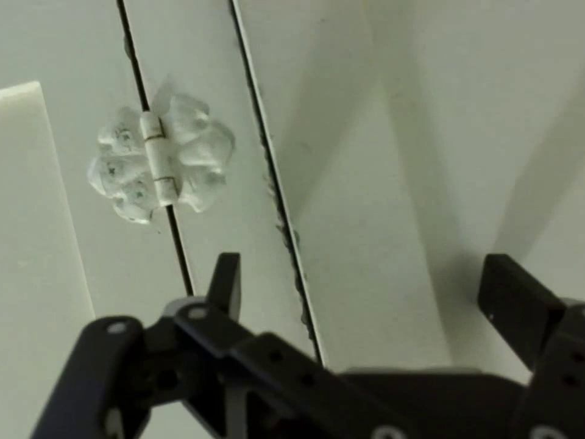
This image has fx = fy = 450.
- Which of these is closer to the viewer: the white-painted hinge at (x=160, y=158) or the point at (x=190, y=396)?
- The point at (x=190, y=396) is nearer the lens.
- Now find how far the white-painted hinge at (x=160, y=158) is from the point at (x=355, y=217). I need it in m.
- About 0.085 m apart.
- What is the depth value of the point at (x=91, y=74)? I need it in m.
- Depth: 0.192 m.
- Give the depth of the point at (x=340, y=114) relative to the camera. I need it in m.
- Close to 0.188 m.
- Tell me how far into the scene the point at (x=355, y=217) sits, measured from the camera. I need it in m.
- Estimated at 0.188 m.
